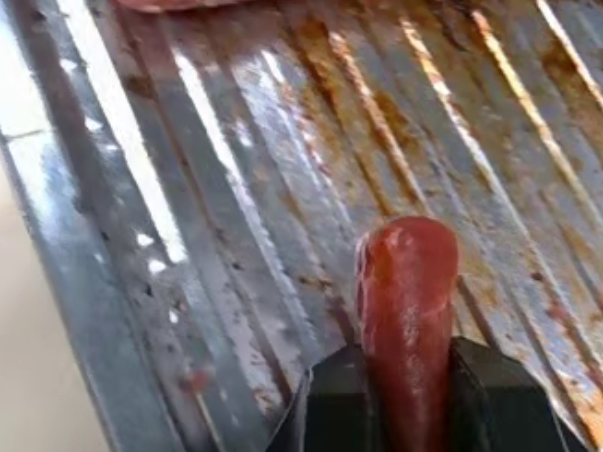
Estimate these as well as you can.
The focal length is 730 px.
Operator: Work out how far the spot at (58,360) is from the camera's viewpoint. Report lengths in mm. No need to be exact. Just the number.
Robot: 112
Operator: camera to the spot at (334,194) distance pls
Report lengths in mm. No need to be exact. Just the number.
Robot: 121
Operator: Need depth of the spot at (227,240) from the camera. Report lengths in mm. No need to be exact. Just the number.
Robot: 117
